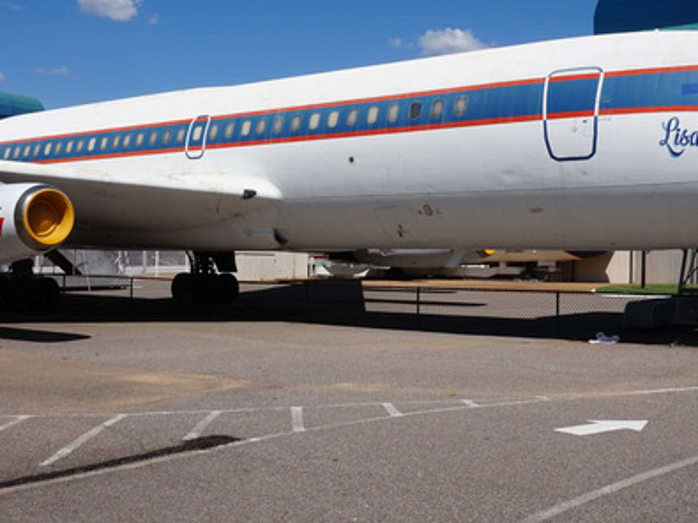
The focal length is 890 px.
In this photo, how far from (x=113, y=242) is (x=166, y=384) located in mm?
9690

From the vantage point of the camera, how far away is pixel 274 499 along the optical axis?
514 cm

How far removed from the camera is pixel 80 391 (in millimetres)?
8939

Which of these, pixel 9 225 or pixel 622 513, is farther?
pixel 9 225

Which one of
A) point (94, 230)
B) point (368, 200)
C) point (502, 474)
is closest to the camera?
point (502, 474)

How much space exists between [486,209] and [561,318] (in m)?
6.11

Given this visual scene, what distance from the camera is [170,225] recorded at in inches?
655

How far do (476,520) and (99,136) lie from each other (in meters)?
15.7

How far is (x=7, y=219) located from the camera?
43.2ft

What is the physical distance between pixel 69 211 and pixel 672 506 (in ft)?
35.5

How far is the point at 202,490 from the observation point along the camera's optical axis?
533 centimetres

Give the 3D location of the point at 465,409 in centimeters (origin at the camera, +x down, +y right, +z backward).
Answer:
(130, 103, -787)

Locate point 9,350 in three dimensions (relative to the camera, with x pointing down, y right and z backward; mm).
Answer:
(1214, -4647, -12485)

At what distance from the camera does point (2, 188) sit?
13.9 m

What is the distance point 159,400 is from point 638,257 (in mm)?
32316

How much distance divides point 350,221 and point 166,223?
3.82m

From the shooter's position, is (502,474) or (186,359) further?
(186,359)

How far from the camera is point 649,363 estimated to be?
11041 mm

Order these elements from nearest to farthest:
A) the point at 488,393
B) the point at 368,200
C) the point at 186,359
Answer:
1. the point at 488,393
2. the point at 186,359
3. the point at 368,200

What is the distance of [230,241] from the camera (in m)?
16.6

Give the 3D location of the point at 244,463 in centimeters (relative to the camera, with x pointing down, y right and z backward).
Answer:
(133, -68, -597)

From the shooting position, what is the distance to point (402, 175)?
44.7ft
